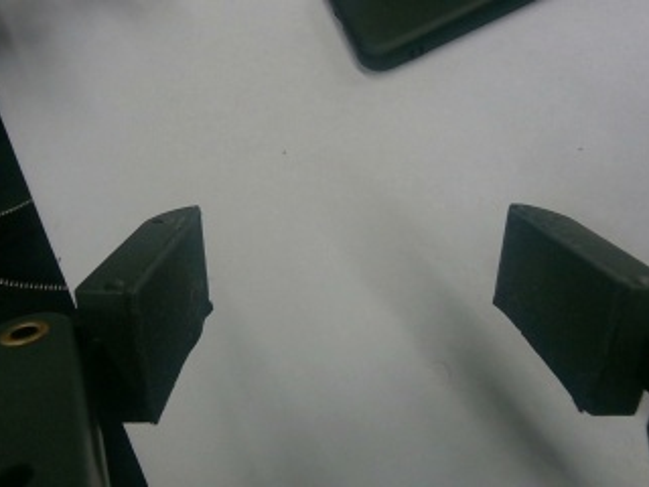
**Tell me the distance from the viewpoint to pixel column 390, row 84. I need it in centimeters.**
I'd estimate 18.8 cm.

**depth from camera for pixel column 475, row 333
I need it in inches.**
The camera is 5.4 in from pixel column 475, row 333.

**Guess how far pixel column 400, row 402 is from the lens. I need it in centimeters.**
About 13.5 cm from the camera.

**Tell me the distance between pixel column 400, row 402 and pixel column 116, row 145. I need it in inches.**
Somewhere around 7.5 in.

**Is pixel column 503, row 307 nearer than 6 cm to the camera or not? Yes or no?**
no

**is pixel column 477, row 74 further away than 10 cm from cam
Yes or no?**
yes

